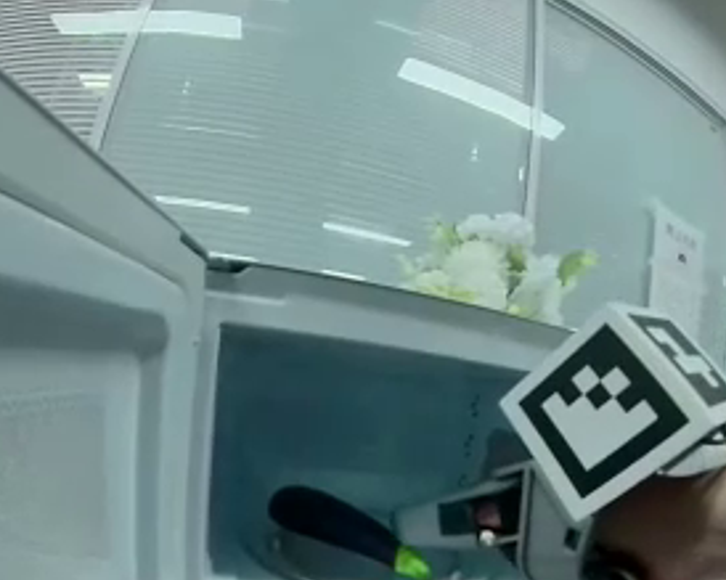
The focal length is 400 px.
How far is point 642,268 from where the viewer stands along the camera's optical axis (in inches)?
46.79

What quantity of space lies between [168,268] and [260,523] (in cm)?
28.1

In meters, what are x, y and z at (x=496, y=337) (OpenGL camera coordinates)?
(0.082, -0.027, -0.239)

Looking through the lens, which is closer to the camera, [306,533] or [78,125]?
[306,533]

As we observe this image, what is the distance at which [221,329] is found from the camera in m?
0.212

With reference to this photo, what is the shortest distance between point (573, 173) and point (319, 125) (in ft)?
2.414

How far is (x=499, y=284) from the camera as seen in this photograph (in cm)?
33.1

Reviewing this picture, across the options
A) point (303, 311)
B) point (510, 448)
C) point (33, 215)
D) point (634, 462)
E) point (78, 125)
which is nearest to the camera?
point (33, 215)

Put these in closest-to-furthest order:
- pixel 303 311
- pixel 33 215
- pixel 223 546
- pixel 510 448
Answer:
pixel 33 215, pixel 303 311, pixel 223 546, pixel 510 448

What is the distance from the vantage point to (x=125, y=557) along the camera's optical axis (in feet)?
0.410

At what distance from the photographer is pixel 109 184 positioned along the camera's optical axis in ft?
0.358

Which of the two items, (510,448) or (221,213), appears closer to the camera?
(510,448)

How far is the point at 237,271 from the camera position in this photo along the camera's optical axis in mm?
214

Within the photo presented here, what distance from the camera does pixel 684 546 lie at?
0.359ft

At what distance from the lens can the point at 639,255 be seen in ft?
3.914

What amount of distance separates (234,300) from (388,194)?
83.4 cm

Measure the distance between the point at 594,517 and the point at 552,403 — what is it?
49mm

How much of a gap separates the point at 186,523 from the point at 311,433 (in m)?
0.297

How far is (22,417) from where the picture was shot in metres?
0.083

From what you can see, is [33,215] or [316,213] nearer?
[33,215]

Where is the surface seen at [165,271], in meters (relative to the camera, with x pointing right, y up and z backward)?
(-0.075, 0.010, -0.151)

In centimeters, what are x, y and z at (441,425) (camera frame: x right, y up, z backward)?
(10.2, -17.0, -48.7)

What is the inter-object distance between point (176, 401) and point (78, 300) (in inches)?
3.10
